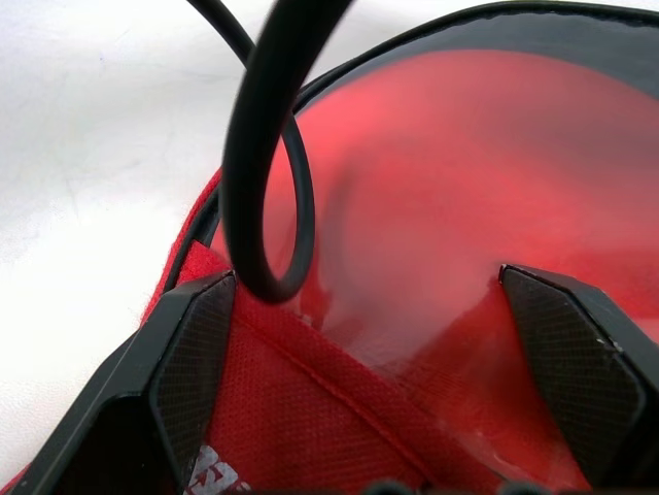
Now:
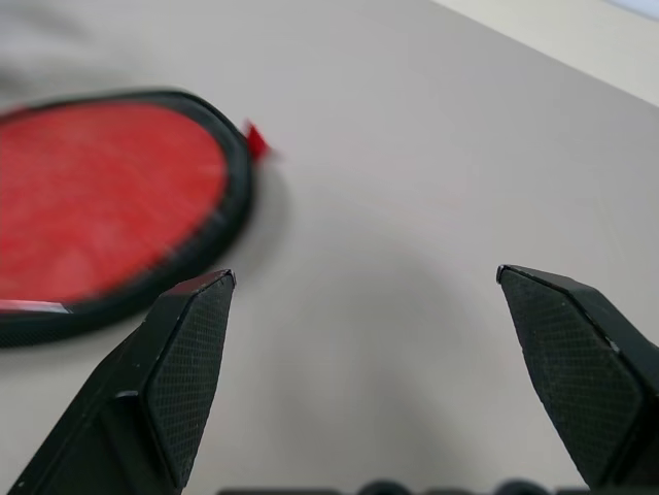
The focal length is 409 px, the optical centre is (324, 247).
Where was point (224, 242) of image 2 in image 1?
out of view
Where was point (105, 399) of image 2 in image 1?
on the gripper
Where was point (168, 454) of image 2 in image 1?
on the gripper
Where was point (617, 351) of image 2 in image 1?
on the gripper
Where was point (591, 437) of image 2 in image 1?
on the gripper
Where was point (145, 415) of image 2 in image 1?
on the gripper
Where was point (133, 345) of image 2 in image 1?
on the gripper
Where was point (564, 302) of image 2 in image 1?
on the gripper
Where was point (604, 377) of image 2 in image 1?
on the gripper
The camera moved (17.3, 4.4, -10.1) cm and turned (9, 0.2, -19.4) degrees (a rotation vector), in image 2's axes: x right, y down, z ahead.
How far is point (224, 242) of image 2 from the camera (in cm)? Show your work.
Same point in image 1: out of view, so can't triangulate
Estimated depth ≈ 22.0 cm
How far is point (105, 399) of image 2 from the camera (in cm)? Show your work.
Same point in image 1: it moves with the camera, so can't triangulate
Estimated depth ≈ 5.8 cm
